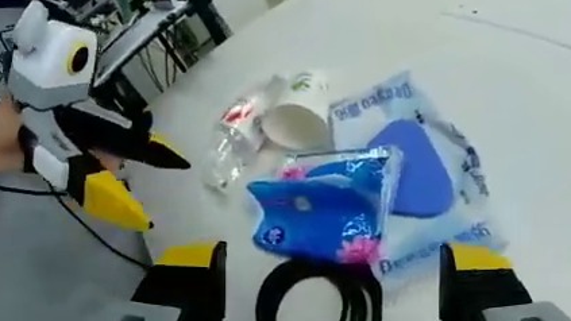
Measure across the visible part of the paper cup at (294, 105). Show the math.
Actual size ≈ 8.5 cm
Opposite edges: (294, 76), (296, 150)
Size in pixels = sqrt((296 - 294)^2 + (150 - 76)^2) = 74 px
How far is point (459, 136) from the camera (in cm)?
26.0
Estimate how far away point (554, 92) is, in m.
0.260
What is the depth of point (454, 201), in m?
0.220
